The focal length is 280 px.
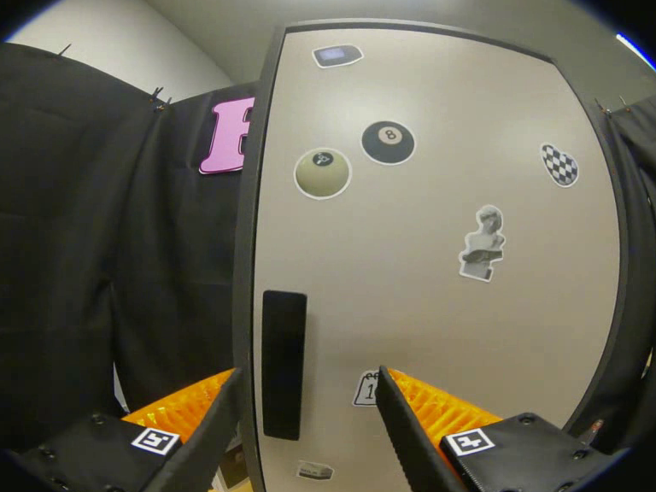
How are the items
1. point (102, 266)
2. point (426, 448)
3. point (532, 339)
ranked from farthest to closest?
point (102, 266), point (532, 339), point (426, 448)

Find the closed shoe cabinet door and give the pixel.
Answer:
[440,284]

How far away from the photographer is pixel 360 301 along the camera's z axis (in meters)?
0.205

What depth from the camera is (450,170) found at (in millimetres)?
202

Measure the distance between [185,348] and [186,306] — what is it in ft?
0.488

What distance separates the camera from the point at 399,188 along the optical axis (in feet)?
0.680

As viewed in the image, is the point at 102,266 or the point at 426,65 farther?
the point at 102,266

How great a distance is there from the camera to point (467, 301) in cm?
19.2

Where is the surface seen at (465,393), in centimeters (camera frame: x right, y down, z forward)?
(11.9, 14.0, 18.4)

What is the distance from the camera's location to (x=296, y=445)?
20.2cm

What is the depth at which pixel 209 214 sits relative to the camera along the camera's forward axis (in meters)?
0.752

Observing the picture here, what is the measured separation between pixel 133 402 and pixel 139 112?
1376 millimetres

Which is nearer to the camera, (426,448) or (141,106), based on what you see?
(426,448)

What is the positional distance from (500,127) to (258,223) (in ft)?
0.783

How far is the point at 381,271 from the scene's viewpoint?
0.204 meters

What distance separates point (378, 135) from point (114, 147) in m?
1.097

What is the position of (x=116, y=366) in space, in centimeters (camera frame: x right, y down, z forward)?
(-79.3, 50.3, 73.0)

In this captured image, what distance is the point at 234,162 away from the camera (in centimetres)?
76.3
